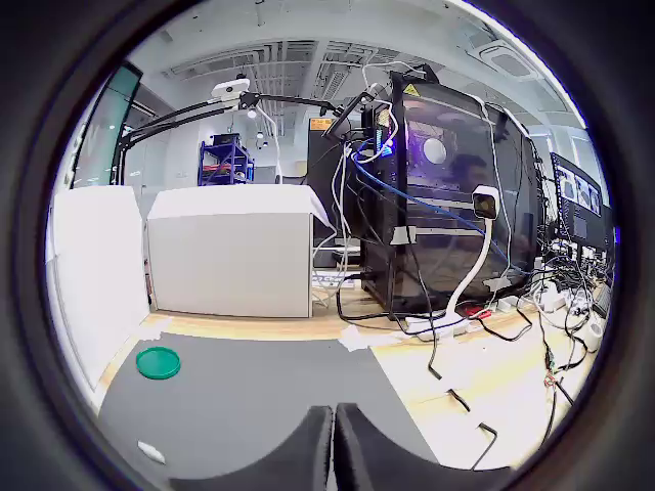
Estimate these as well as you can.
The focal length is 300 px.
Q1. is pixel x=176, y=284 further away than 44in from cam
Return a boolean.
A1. False

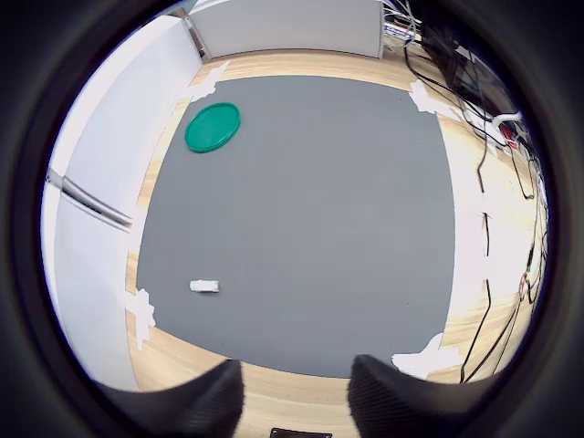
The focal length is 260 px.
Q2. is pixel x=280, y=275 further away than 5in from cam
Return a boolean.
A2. True

